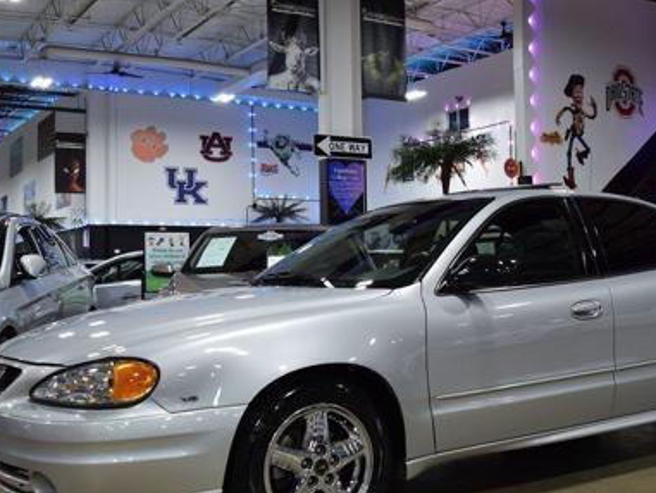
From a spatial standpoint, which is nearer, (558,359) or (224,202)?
(558,359)

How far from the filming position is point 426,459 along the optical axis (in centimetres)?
362

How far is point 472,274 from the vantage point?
382cm

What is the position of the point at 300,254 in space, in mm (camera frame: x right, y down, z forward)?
(-145, 40, 4570)

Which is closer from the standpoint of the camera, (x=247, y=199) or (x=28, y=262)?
(x=28, y=262)

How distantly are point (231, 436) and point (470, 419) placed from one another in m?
1.11

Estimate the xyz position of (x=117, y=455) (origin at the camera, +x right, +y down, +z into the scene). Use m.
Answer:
(-0.74, 0.74, 3.09)

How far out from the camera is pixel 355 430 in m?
3.47

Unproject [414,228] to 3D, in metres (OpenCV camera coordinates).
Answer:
(0.43, -0.09, 4.29)

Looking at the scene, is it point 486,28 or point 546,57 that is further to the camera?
point 486,28

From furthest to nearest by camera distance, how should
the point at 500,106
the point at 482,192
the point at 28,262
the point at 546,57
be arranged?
the point at 500,106 → the point at 546,57 → the point at 28,262 → the point at 482,192

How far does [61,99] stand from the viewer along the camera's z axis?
26829mm

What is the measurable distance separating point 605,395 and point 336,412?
1477mm

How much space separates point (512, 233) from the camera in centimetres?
419

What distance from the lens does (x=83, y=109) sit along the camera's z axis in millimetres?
24192

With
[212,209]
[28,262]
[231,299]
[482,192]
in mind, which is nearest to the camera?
[231,299]

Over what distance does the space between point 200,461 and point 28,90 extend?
85.5 ft

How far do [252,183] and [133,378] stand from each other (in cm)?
2333

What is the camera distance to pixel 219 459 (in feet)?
10.4

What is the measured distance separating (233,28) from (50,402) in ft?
69.0

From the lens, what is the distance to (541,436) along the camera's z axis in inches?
156

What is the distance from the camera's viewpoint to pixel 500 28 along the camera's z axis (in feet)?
75.7

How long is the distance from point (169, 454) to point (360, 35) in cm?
1041
